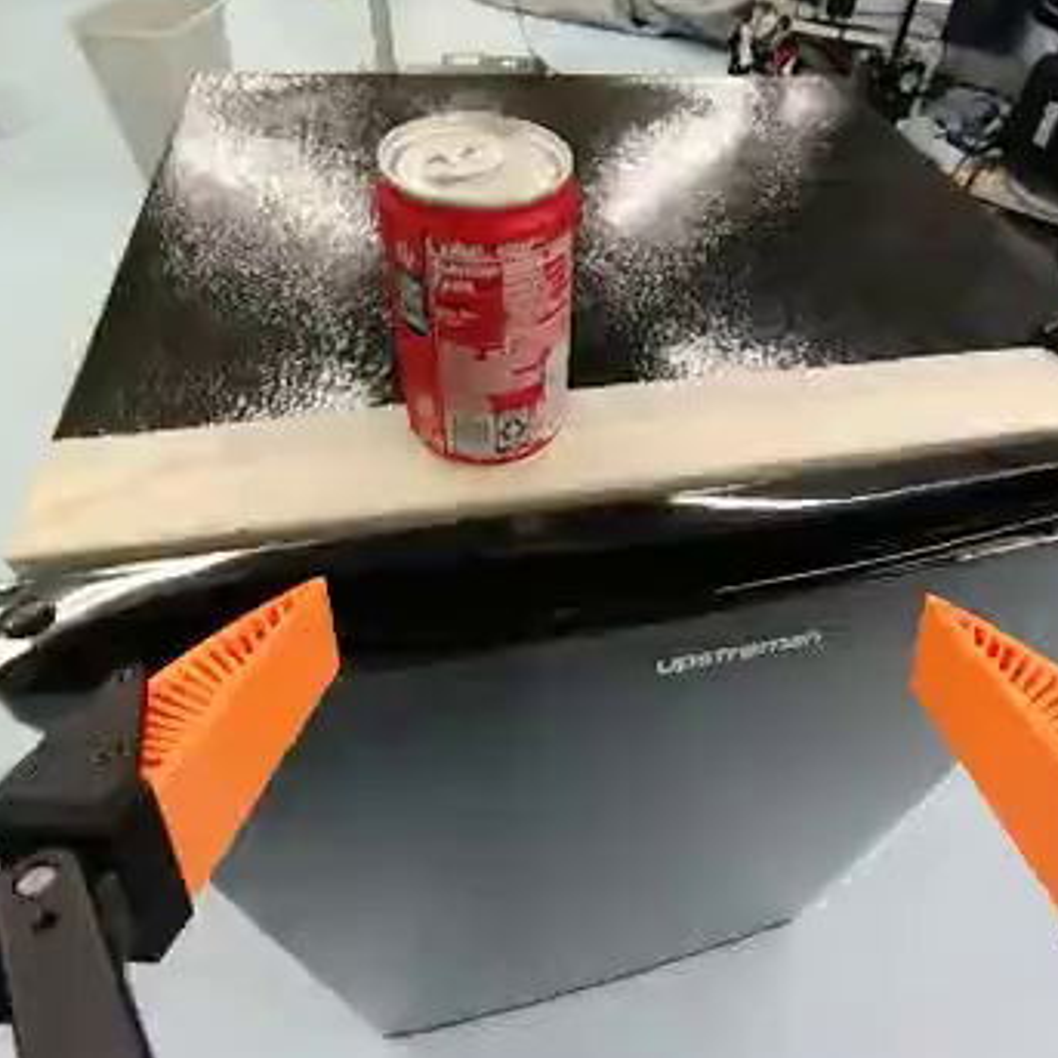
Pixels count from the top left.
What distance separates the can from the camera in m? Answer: 0.199 m.
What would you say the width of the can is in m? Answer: 0.052 m.
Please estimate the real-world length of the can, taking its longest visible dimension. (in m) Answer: 0.112 m.
